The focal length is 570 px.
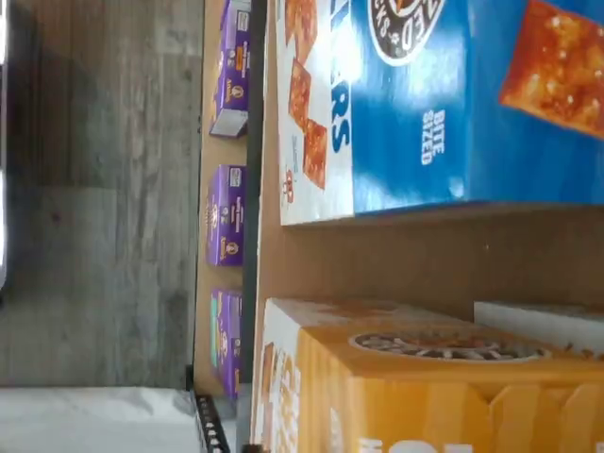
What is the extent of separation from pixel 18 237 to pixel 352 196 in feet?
2.991

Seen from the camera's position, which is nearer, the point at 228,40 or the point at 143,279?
the point at 228,40

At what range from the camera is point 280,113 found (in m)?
0.316

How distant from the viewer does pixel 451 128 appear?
13.4 cm

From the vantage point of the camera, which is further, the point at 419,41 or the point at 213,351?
the point at 213,351

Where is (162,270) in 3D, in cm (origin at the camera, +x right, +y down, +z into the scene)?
(-26.4, 6.0, 102.0)

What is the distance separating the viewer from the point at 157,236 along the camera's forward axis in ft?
3.342

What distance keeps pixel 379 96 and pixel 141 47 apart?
94.7cm

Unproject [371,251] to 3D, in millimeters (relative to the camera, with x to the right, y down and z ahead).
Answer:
(37, 9, 345)

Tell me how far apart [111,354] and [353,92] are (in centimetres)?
90.9

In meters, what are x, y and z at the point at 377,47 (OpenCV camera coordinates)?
(0.021, -0.060, 0.181)

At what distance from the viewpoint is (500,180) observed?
125 millimetres

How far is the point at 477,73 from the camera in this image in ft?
0.415

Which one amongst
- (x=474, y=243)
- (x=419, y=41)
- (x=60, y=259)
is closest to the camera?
(x=419, y=41)

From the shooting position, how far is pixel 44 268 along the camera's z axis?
972 mm

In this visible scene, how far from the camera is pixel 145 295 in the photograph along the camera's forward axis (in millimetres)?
1012

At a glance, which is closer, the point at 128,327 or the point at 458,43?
the point at 458,43

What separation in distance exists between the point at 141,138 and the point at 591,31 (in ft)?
3.179

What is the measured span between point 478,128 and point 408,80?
39 millimetres

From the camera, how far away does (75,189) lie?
0.986m

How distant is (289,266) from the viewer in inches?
13.04

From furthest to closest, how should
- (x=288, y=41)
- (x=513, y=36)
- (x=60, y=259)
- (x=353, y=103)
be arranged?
(x=60, y=259) > (x=288, y=41) > (x=353, y=103) > (x=513, y=36)

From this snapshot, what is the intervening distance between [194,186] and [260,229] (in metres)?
0.736
